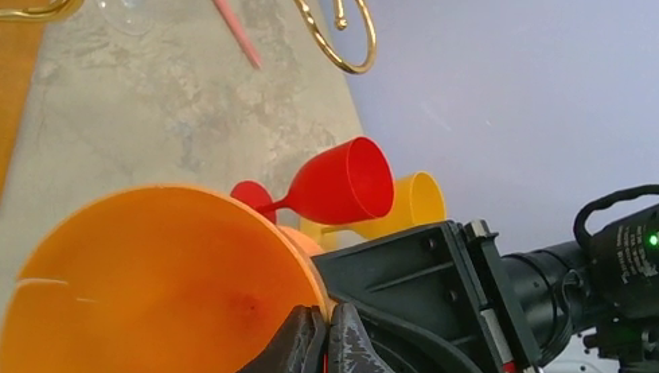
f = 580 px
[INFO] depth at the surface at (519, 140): 82.2 cm
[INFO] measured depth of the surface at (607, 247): 30.5 cm
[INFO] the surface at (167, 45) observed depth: 63.3 cm
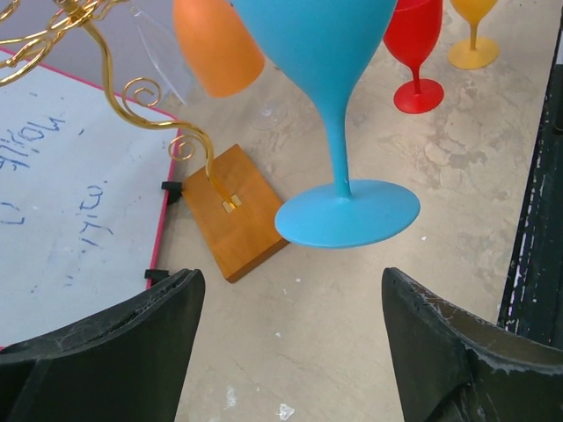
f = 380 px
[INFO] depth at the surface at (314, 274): 47.8 cm
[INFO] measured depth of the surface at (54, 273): 48.6 cm
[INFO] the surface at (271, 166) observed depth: 60.5 cm
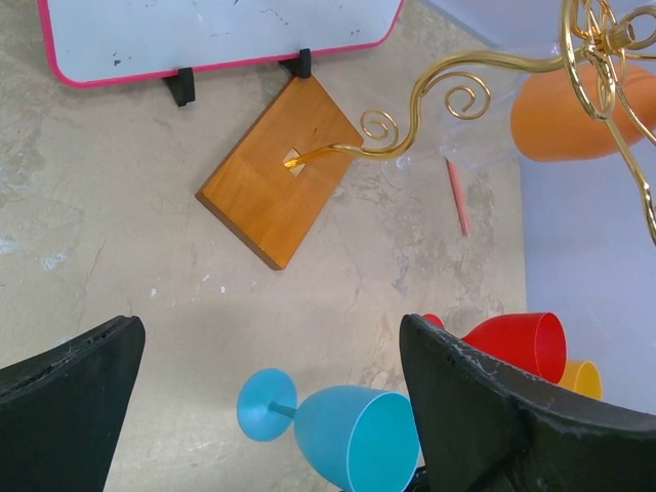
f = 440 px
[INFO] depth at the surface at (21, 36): 34.2 cm
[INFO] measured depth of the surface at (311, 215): 49.8 cm
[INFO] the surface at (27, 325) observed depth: 32.5 cm
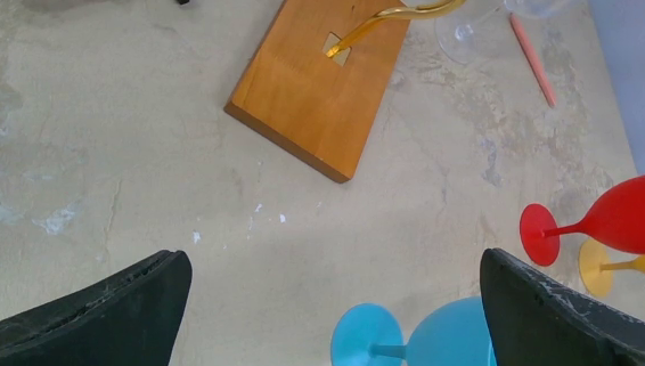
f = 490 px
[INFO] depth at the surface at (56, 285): 31.2 cm
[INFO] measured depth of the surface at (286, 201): 40.5 cm
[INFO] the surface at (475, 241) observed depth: 50.9 cm
